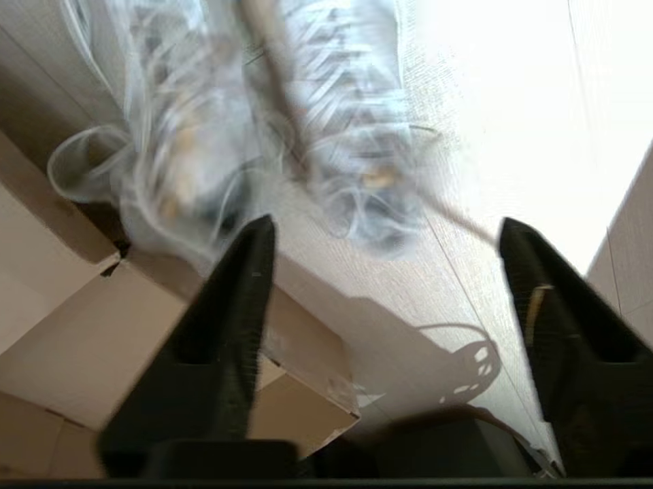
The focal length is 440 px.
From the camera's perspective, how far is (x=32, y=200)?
0.964 ft

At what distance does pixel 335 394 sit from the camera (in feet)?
1.462

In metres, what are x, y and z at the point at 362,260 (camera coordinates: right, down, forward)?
(0.043, 0.018, 0.508)

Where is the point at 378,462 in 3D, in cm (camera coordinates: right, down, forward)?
(8.6, 35.6, 70.7)

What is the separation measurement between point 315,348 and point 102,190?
26.0cm

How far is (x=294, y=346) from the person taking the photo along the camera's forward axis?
0.438 m

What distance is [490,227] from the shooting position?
0.516m

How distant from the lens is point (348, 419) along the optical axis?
49.5 centimetres

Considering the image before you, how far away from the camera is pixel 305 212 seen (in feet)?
1.501

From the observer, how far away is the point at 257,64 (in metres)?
0.357

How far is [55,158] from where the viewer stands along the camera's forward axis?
0.373 metres

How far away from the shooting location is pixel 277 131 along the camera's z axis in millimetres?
396

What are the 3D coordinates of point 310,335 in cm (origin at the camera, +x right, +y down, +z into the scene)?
(-1.7, 10.2, 49.4)
